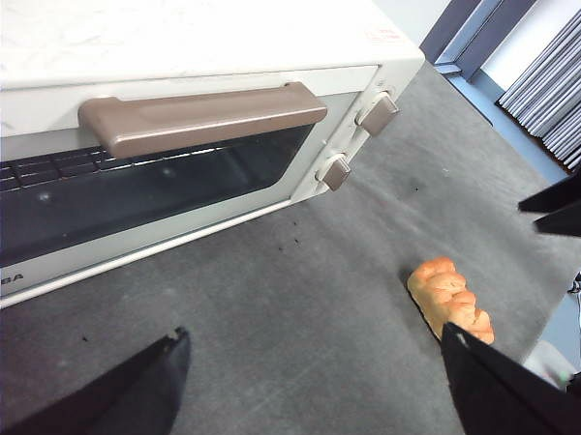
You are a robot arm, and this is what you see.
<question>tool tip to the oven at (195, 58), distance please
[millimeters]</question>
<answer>~161 mm</answer>
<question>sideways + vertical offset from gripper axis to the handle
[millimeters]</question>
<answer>56 mm left, 49 mm up</answer>
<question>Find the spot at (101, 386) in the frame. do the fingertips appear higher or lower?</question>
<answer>higher</answer>
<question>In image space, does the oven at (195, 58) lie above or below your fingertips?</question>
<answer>above</answer>
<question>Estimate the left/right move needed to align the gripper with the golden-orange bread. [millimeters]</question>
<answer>138 mm right</answer>
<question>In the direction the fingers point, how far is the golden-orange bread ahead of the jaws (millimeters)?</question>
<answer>~301 mm</answer>
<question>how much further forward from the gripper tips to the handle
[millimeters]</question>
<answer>~118 mm</answer>
